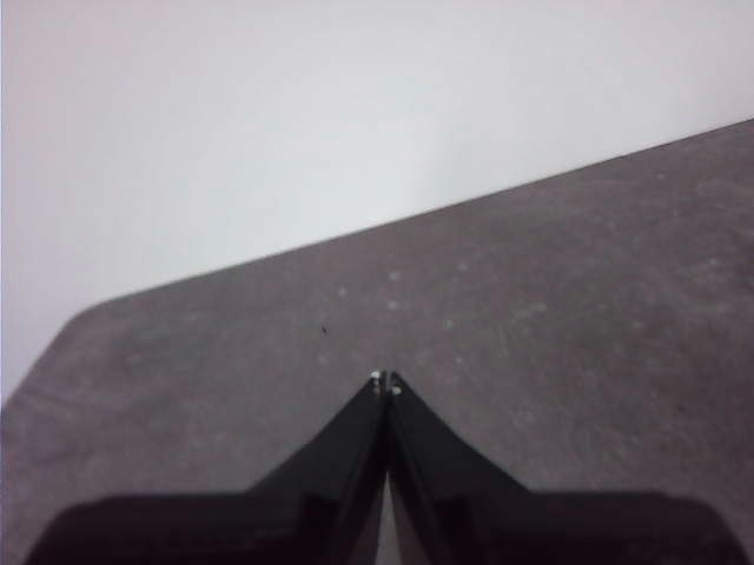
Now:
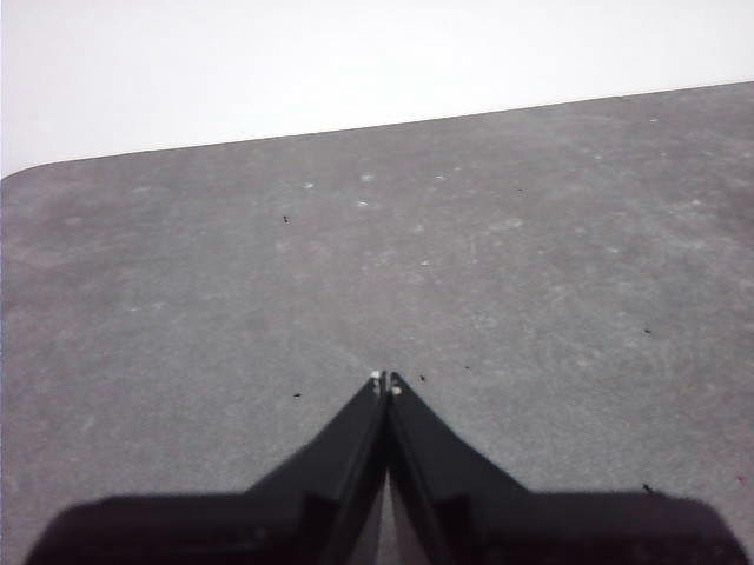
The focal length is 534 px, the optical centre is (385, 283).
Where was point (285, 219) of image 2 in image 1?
[324, 330]
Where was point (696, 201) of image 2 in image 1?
[713, 261]
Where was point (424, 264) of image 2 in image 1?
[458, 362]
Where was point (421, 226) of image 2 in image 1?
[450, 321]
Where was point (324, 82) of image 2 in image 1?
[344, 191]
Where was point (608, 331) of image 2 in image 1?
[643, 414]
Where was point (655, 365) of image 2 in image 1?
[694, 446]
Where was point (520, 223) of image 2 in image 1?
[544, 306]
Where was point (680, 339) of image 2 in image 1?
[715, 415]
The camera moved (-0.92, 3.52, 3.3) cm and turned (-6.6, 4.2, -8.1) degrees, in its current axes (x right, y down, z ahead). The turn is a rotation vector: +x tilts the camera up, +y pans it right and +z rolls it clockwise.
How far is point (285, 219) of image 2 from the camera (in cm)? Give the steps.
Same point in image 1: (324, 330)
Lens distortion: small
Without the rotation = (324, 330) rotated by (6.6, -4.2, 8.1) degrees = (282, 257)
Shift in y = 257 - 219 = 38 px
Pixels from centre = 257 - 283 = -26 px
Depth = (focal length × move down - pixels from centre × move ahead) / shift = (534 × 3.52 - (-26) × 3.3) / 38 = (1879.68 - (-85.8)) / 38 = 1965.48 / 38 = 51.7 cm
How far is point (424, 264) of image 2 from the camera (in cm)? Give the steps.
Same point in image 1: (458, 362)
Lens distortion: small
Without the rotation = (458, 362) rotated by (6.6, -4.2, 8.1) degrees = (411, 306)
Shift in y = 306 - 264 = 42 px
Pixels from centre = 306 - 283 = 23 px
Depth = (focal length × move down - pixels from centre × move ahead) / shift = (534 × 3.52 - 23 × 3.3) / 42 = (1879.68 - 75.9) / 42 = 1803.78 / 42 = 42.9 cm
